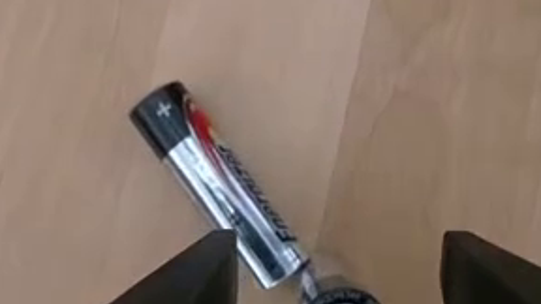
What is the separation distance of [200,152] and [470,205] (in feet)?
0.203

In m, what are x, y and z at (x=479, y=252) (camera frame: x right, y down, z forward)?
(0.033, 0.016, 0.093)

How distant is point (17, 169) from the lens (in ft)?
0.467

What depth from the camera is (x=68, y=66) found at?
0.144m

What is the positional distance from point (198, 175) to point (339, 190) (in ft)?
0.106

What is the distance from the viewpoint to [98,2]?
0.475 ft

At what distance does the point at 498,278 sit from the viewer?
0.273ft

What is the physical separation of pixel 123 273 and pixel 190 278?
0.202ft

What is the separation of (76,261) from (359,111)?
2.88 inches

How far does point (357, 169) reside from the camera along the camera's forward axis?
5.46 inches

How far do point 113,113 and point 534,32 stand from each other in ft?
0.327

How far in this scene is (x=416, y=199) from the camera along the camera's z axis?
0.451 feet

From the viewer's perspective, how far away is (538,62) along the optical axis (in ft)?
0.455

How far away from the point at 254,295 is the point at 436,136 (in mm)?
55

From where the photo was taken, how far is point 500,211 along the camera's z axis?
13.6cm

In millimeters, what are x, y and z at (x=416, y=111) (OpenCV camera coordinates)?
(34, -9, 139)

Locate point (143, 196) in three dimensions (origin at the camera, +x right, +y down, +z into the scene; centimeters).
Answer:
(-2.9, 1.0, 14.0)

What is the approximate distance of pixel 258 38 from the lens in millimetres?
142
